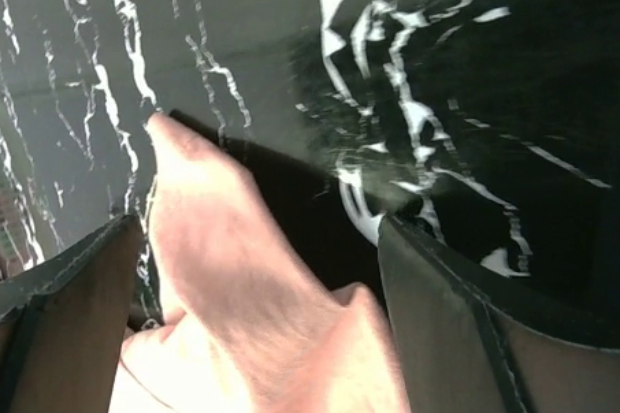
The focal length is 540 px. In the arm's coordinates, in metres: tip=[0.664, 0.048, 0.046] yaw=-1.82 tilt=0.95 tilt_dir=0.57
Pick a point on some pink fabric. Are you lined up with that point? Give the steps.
Pink fabric: at (267, 376)
Going straight down, the gripper lands at: (322, 199)
Gap right in the picture ≈ -0.003 m
Gap up in the picture ≈ -0.057 m
Picture right, in the arm's axes = (cos(yaw), sin(yaw)) = (cos(-1.82), sin(-1.82)) = (-0.247, -0.969)
Picture up, in the arm's axes = (-sin(yaw), cos(yaw)) = (0.969, -0.247)
Move = gap right × picture right + gap up × picture up = -0.003 × (-0.247, -0.969) + (-0.057) × (0.969, -0.247) = (-0.054, 0.017) m
New position = tip + move = (0.664, 0.048) + (-0.054, 0.017) = (0.610, 0.065) m
Length of the move = √((-0.054)² + 0.017²) = 0.057 m
Lined up (within 0.02 m)? 0.057 ≥ 0.02, so no
